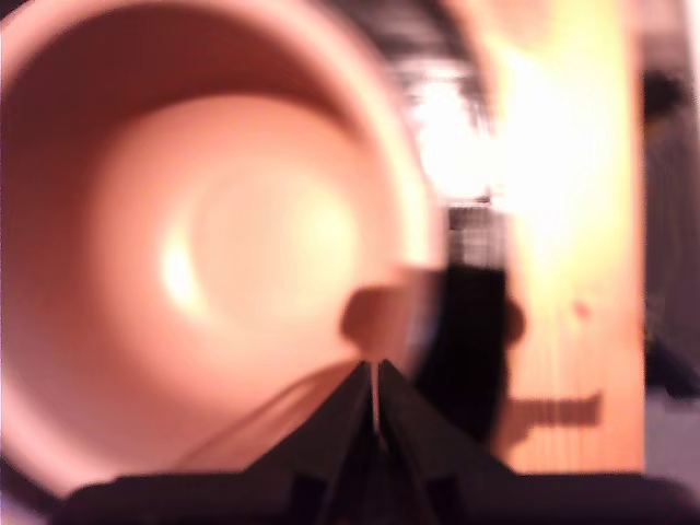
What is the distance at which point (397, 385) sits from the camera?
0.372ft

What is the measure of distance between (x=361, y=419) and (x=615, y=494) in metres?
0.057

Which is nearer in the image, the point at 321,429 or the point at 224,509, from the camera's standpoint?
the point at 224,509

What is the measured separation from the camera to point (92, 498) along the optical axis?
57 mm

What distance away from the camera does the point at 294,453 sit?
0.281 feet

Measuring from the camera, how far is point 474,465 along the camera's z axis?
3.16 inches

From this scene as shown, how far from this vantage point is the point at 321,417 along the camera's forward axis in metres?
0.099

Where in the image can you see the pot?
(218, 263)

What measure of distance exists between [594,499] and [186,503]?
44mm

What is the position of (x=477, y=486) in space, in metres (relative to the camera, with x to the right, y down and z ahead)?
(0.014, 0.025, 0.056)

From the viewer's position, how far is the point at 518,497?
0.176ft

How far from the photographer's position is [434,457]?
0.083 metres

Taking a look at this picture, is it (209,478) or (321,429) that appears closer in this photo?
(209,478)

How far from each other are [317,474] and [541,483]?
0.036 metres

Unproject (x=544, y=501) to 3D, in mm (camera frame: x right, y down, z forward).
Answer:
(20, 26, 53)

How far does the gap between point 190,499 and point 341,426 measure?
43 mm

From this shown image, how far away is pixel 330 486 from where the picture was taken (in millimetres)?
77
